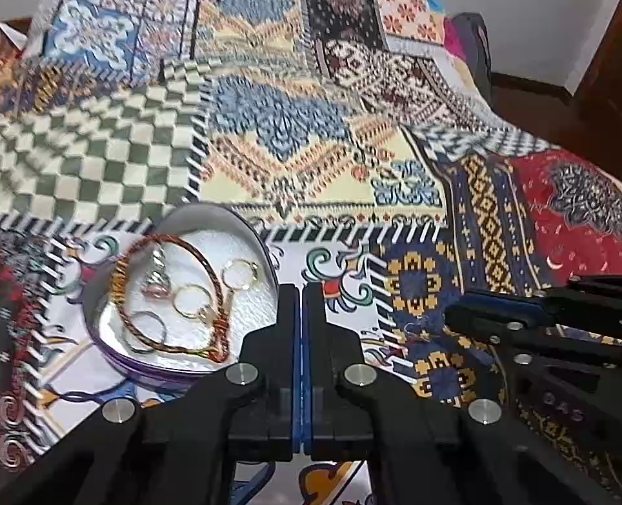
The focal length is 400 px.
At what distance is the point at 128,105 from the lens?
260mm

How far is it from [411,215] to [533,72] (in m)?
2.062

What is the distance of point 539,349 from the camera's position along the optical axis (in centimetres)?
15.4

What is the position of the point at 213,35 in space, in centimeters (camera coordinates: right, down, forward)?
(-14.0, -30.5, 48.9)

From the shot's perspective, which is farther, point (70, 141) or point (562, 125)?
point (562, 125)

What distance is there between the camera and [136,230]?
0.222 m

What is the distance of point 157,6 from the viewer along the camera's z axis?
473mm

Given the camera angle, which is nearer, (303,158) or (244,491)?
(244,491)

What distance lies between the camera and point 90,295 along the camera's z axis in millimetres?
168

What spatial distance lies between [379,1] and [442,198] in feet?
1.770

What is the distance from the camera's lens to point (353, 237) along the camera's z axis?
0.253 m

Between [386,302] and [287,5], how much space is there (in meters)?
0.534

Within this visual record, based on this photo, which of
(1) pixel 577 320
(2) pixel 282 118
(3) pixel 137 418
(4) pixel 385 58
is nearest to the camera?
(3) pixel 137 418

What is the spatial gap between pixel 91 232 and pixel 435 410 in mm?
214

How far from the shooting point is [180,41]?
477 millimetres

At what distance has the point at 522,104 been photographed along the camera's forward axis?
1.723m

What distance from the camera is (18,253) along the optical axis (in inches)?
7.70

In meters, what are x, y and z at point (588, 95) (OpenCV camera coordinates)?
(1.511, -0.777, 1.623)

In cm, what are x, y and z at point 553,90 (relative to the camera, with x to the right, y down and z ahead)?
(140.6, -87.1, 181.9)

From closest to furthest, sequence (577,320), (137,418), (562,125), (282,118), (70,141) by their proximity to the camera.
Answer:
(137,418) < (577,320) < (70,141) < (282,118) < (562,125)

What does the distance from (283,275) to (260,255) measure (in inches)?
1.41

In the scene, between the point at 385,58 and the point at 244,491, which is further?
the point at 385,58

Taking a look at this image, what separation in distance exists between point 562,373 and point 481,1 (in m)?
1.780
